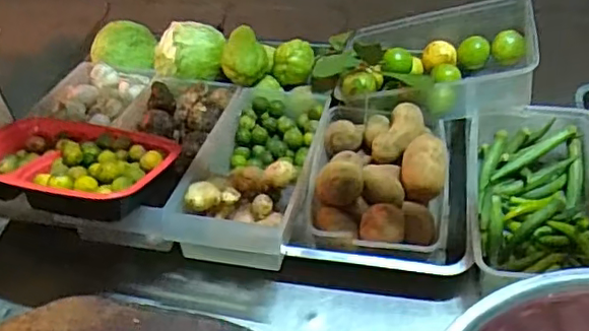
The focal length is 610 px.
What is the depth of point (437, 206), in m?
0.698
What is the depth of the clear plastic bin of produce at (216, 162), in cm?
75.3
